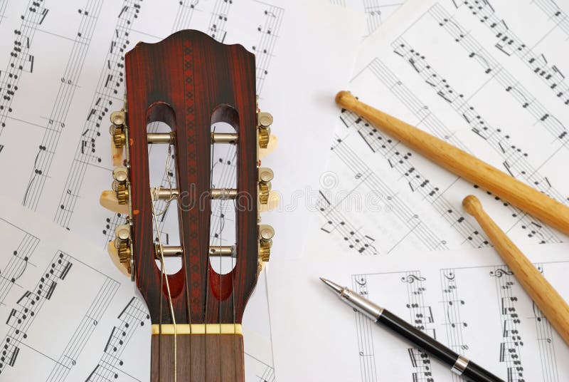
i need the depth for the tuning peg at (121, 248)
61.1 cm.
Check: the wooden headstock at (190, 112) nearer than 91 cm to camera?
Yes.
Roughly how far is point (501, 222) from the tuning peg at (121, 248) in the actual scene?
28.8 cm.
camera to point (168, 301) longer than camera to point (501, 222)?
No.
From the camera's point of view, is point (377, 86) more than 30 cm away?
Yes.
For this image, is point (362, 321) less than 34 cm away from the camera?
No.
